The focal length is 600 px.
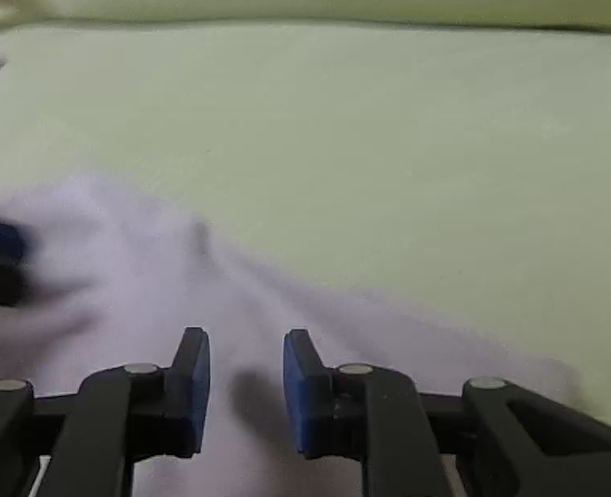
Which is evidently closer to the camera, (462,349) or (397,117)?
(462,349)

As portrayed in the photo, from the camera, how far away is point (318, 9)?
53.5cm

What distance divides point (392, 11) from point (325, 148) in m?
0.237

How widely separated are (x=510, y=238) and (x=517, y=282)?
0.028 meters

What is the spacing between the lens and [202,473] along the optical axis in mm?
169

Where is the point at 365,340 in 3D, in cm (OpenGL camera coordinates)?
(2.1, -3.1, -20.6)

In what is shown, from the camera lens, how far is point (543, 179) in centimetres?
28.6

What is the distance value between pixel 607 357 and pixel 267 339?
0.410 ft

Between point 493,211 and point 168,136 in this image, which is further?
point 168,136

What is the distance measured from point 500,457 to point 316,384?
0.040 meters

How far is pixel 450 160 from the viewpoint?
0.312 metres

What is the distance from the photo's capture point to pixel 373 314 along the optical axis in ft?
0.706

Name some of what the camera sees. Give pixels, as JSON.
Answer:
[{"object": "lilac garment", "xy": [159, 262]}]

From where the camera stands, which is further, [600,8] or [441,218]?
[600,8]

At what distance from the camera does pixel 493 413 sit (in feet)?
0.281

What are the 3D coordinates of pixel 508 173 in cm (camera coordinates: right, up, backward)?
(10.3, 3.7, -29.4)

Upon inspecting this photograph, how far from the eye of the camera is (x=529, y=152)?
1.006ft

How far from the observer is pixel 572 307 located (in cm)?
22.2
